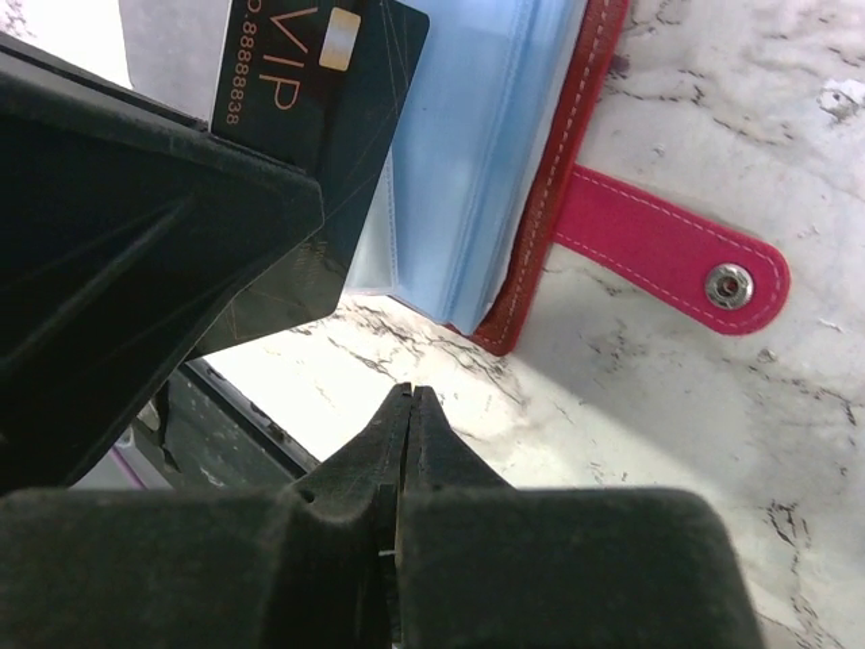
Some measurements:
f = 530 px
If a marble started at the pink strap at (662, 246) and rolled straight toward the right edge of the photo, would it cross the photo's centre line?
no
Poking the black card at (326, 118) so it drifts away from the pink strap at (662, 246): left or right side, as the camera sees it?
right
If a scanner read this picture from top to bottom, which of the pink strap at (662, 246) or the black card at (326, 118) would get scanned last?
the pink strap
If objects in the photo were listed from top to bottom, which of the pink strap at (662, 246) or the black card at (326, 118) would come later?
the pink strap
